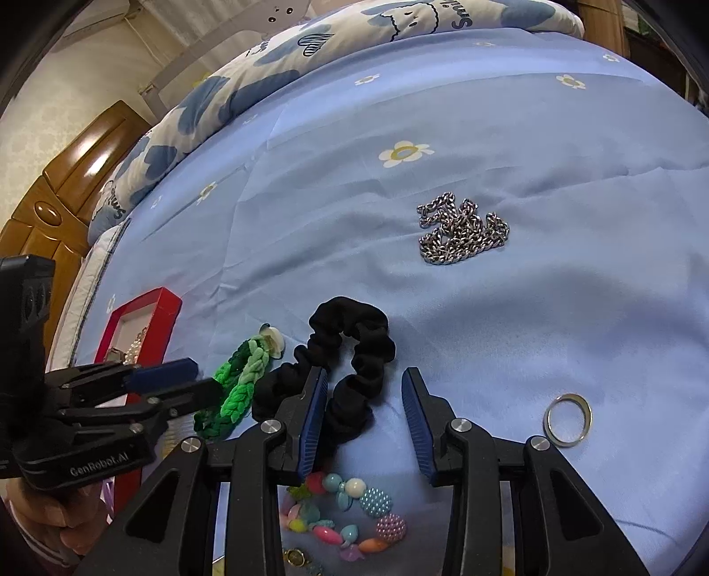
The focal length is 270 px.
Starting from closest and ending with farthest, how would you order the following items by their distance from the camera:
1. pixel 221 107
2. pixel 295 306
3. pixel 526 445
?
pixel 526 445 < pixel 295 306 < pixel 221 107

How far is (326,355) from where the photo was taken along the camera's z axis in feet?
0.440

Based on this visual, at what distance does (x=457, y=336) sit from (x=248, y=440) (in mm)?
100

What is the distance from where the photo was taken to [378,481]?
0.341ft

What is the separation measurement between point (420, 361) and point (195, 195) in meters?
0.469

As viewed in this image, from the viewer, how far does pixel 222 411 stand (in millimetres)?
143

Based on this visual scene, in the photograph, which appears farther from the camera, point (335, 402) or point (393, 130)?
point (393, 130)

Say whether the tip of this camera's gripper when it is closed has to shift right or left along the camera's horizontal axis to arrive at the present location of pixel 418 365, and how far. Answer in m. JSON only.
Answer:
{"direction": "right", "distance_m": 0.026}

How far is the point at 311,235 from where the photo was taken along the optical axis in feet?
0.668

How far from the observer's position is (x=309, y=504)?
10.4 cm

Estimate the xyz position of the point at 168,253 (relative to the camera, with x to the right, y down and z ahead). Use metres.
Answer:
(-0.284, -0.075, 0.326)

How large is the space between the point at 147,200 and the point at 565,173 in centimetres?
99.7

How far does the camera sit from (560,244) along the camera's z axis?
12.1cm

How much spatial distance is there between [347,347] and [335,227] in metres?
0.098

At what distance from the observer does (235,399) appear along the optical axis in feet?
0.475

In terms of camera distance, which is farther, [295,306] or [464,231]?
[295,306]

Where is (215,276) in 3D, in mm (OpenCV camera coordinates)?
(-139, -27, 234)

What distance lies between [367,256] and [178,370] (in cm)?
15.6

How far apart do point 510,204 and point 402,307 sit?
3.95 inches

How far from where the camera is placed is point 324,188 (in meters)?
0.230

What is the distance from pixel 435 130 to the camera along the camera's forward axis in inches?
8.53

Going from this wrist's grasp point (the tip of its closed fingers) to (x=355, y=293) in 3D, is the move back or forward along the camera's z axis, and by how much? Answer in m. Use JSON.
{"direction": "forward", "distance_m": 0.034}

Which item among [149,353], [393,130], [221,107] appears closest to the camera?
[149,353]

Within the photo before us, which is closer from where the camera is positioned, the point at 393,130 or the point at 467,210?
the point at 467,210

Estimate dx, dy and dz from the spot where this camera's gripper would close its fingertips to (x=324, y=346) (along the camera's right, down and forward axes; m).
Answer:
(-0.019, -0.015, 0.004)

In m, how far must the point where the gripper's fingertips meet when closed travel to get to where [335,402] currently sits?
0.021

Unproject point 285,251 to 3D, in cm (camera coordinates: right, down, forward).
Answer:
(-5.9, -4.1, 20.6)
